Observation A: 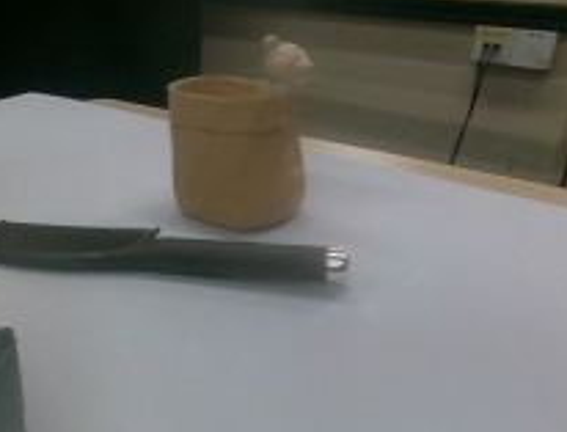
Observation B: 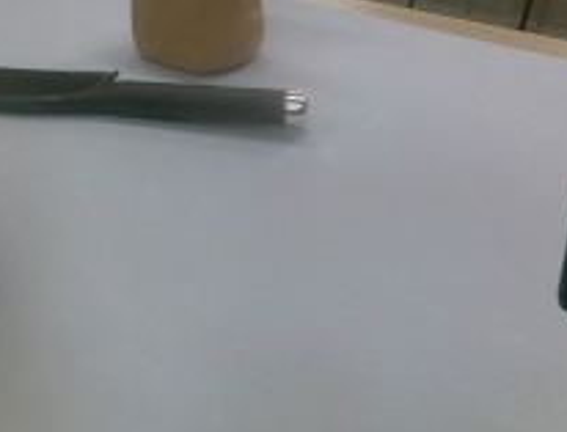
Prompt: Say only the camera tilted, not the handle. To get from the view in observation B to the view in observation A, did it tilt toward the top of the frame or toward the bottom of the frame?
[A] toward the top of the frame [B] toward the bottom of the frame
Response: [A]

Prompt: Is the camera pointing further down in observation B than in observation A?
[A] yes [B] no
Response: [A]

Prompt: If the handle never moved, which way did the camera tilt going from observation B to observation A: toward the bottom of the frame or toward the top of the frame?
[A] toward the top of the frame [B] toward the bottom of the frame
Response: [A]

